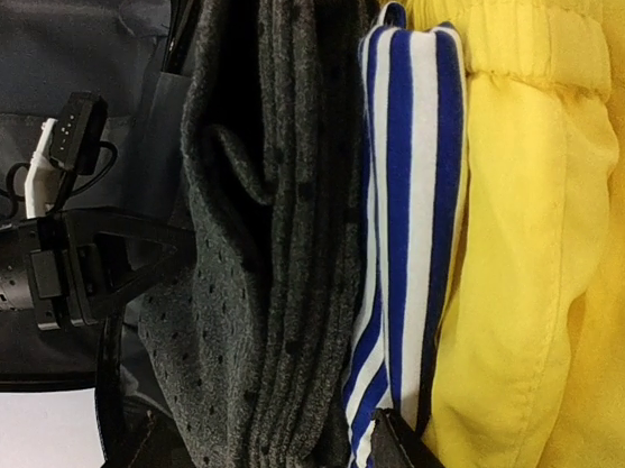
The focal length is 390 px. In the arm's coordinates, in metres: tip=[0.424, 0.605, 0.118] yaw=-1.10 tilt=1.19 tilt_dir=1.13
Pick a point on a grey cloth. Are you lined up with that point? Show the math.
Grey cloth: pixel (256, 406)
Where the gripper would land, going straight down: (270, 435)
Gap right in the image ≈ -0.005 m
Gap up in the image ≈ 0.007 m
Image right, in the arm's axes = (cos(yaw), sin(yaw)) = (cos(-1.10), sin(-1.10)) = (0.454, -0.891)
Image up, in the arm's axes = (-sin(yaw), cos(yaw)) = (0.891, 0.454)
Move = gap right × image right + gap up × image up = -0.005 × (0.454, -0.891) + 0.007 × (0.891, 0.454) = (0.004, 0.008) m
Goal = tip + move = (0.424, 0.605) + (0.004, 0.008) = (0.428, 0.613) m
Distance to move = √(0.004² + 0.008²) = 0.009 m
Lined up (within 0.02 m)? 0.009 < 0.02, so yes
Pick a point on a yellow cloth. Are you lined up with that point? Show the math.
Yellow cloth: pixel (535, 423)
Where the gripper would land, going straight down: (270, 435)
Gap right in the image ≈ 0.061 m
Gap up in the image ≈ 0.001 m
Image right, in the arm's axes = (cos(yaw), sin(yaw)) = (cos(-1.10), sin(-1.10)) = (0.454, -0.891)
Image up, in the arm's axes = (-sin(yaw), cos(yaw)) = (0.891, 0.454)
Move = gap right × image right + gap up × image up = 0.061 × (0.454, -0.891) + 0.001 × (0.891, 0.454) = (0.029, -0.054) m
Goal = tip + move = (0.424, 0.605) + (0.029, -0.054) = (0.453, 0.551) m
Distance to move = √(0.029² + (-0.054)²) = 0.061 m
Lined up (within 0.02 m)? 0.061 ≥ 0.02, so no
